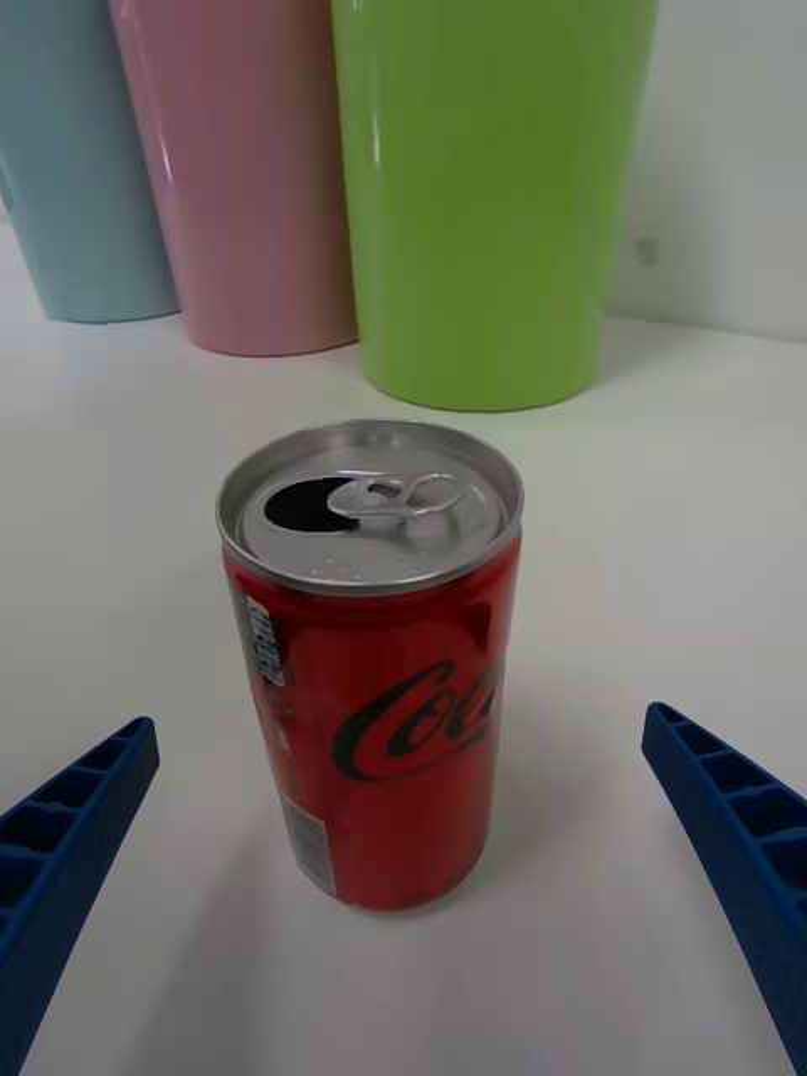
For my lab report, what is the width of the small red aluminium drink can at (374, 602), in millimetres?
Somewhere near 47 millimetres.
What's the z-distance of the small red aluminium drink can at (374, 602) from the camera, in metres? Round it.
Close to 0.10 metres.
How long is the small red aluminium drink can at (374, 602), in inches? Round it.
I'd say 4 inches.
